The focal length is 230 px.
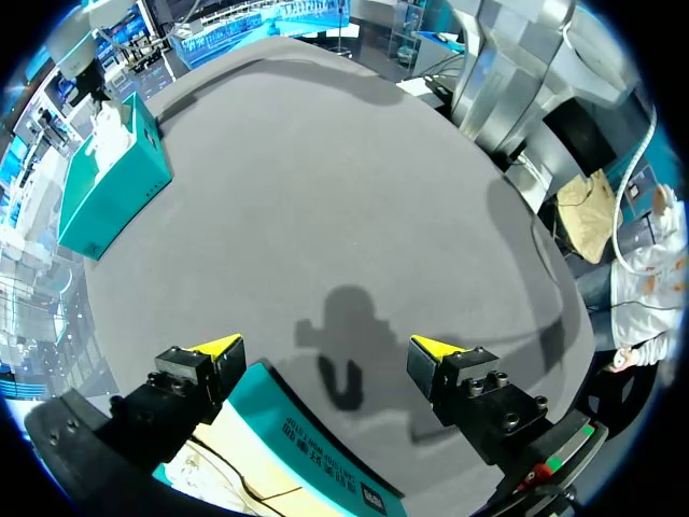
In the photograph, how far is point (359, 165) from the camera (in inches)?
15.19

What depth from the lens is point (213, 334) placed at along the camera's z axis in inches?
11.72

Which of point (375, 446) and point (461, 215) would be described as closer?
point (375, 446)

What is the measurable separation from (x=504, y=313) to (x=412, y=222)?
23.7cm

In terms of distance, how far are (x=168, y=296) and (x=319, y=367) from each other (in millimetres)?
279

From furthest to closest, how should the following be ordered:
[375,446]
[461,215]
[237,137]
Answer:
[237,137] → [461,215] → [375,446]

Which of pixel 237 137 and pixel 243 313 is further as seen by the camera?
pixel 237 137

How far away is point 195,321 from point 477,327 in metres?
0.455

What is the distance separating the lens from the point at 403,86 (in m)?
0.789

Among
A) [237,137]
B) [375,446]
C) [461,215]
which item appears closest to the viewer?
[375,446]

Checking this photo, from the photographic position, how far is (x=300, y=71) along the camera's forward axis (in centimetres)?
48.5

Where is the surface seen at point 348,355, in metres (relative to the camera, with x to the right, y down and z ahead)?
(0.015, 0.137, 0.298)

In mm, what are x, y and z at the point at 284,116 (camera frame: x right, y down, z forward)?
(-116, -309, 422)

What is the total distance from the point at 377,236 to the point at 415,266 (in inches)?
2.95

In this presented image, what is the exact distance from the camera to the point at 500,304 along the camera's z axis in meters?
0.321

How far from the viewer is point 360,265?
33.5 centimetres

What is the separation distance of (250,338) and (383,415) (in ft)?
0.744

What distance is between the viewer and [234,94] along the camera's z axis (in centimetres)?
45.6

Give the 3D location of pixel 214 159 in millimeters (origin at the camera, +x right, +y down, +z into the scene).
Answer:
(-252, -200, 387)

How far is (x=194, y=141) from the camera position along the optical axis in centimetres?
40.4

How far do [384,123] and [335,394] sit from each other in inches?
20.21

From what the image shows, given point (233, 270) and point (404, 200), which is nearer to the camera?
point (233, 270)

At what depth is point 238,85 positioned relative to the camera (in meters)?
0.470
